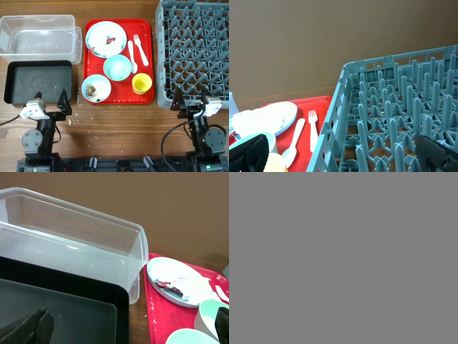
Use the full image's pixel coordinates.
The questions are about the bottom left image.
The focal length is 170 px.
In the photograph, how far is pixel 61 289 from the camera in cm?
31.5

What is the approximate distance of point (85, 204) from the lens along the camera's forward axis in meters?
0.573

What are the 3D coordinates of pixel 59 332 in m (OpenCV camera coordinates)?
(-0.078, 0.106, 0.254)

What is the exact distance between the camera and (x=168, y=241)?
0.618 metres

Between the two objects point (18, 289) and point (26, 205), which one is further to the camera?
point (26, 205)

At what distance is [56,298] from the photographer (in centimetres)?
30.2

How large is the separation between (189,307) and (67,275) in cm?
26.8

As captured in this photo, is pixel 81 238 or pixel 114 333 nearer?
pixel 114 333

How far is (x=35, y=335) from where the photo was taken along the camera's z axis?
0.283 feet

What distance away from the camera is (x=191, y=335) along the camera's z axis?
0.830 ft

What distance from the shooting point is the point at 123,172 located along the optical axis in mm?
511

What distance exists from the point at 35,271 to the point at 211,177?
21.53 inches

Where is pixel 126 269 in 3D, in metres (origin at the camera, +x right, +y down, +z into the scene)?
(0.022, 0.020, 0.309)

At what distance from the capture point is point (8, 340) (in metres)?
0.070

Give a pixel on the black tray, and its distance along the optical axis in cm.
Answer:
(19, 302), 27.8 cm

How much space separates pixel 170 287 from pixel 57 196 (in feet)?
1.476

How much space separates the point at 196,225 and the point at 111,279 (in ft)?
1.376

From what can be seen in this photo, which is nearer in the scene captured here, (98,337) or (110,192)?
(98,337)
